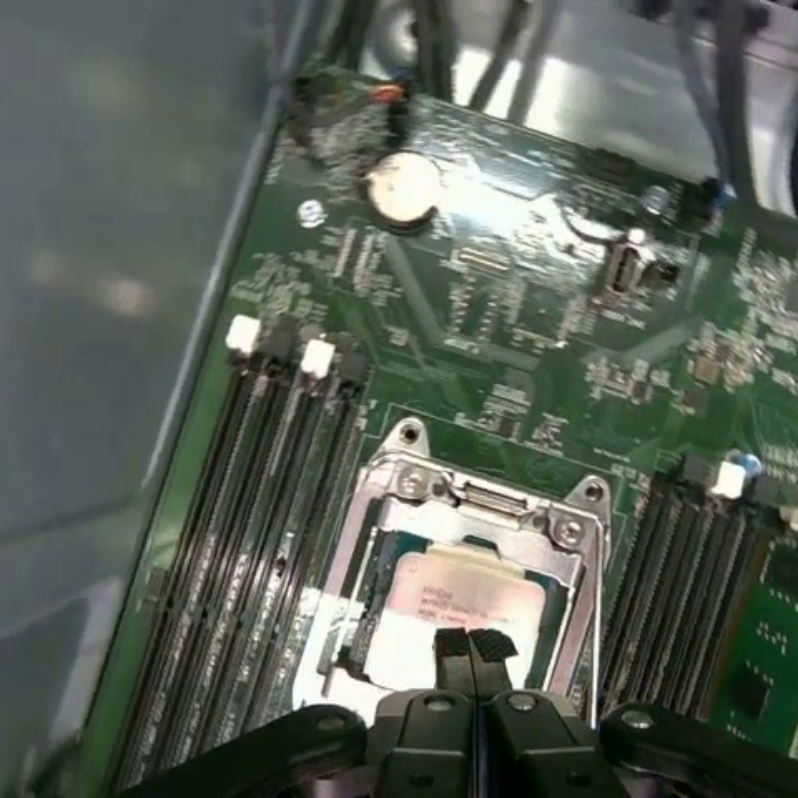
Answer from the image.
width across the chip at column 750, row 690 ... 1 centimetre.
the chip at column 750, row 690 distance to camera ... 17 centimetres.
